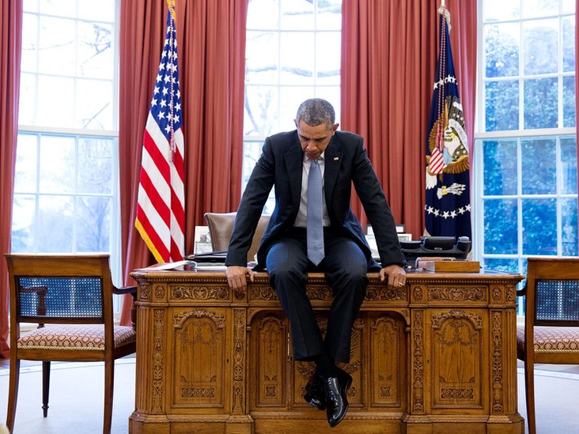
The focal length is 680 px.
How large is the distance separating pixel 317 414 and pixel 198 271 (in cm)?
82

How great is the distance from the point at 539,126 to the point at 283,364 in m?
3.73

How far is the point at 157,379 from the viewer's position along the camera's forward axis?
2.93 m

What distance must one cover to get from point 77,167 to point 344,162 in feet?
11.2

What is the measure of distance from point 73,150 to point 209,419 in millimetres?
3522

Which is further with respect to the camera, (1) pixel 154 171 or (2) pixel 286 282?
(1) pixel 154 171

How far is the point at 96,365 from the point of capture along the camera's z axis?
483 centimetres

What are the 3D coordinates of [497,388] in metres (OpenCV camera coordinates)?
(0.90, 0.74, 2.95)

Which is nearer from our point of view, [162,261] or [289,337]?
[289,337]

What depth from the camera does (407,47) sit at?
5660mm

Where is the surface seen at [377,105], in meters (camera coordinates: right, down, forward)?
(0.74, -0.93, 5.66)

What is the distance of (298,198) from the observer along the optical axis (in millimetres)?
3055

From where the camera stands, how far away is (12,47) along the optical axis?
5241 mm

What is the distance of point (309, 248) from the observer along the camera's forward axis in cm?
300

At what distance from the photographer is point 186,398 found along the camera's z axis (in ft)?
9.69

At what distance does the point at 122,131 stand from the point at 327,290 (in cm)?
323

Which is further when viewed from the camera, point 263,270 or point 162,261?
point 162,261

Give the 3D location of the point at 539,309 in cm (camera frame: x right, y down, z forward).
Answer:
(114, 42, 309)

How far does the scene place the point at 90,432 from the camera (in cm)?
310

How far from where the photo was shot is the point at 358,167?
3105 millimetres

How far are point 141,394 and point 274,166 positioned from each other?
1.17 meters
